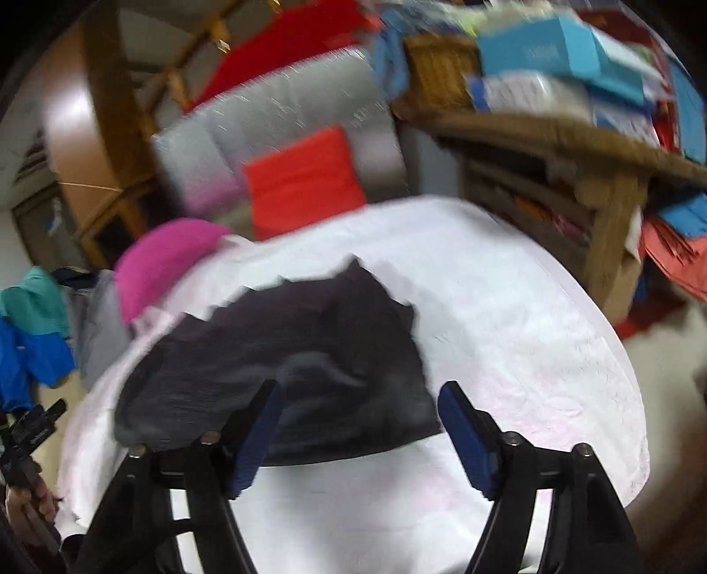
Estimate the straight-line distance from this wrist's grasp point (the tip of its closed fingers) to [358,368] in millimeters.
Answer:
141

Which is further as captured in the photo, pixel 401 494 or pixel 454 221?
pixel 454 221

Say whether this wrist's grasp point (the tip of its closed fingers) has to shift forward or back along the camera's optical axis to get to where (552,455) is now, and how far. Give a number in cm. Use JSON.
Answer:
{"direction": "back", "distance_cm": 6.5}

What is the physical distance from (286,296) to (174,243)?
426 millimetres

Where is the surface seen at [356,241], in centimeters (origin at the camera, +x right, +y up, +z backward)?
(-0.3, 16.2, -62.1)

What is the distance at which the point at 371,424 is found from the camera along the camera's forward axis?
0.749ft

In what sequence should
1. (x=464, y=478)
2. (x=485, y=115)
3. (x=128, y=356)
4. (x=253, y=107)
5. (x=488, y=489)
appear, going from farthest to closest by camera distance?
(x=253, y=107)
(x=128, y=356)
(x=485, y=115)
(x=464, y=478)
(x=488, y=489)

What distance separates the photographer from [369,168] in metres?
0.958

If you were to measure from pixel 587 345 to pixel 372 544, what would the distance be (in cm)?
34.1

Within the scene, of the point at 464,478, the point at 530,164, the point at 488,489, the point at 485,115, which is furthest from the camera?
the point at 530,164

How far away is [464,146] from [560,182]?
18.97 inches

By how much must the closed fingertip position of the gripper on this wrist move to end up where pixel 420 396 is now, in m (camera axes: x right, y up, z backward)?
(0.055, -0.041, -0.104)

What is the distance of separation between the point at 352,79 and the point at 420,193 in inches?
21.94

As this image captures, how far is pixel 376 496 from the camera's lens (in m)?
0.215

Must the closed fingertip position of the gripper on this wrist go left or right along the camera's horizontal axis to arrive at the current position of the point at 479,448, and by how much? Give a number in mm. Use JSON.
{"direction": "right", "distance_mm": 37}

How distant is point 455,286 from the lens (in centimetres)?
40.9

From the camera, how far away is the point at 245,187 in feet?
3.173

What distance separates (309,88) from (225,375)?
98.9 cm

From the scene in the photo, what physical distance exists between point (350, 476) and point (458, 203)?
26.12 inches

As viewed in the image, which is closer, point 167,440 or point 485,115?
point 167,440

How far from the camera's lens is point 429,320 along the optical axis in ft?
1.227

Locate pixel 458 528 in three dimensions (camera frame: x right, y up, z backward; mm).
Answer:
(89, -193, -170)

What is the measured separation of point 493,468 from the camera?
6.3cm

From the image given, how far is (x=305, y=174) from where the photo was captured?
33.14 inches

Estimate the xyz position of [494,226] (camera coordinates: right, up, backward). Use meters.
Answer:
(0.298, 0.184, -0.520)

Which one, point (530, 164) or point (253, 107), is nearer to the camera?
point (530, 164)

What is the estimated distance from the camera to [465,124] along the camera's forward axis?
452 mm
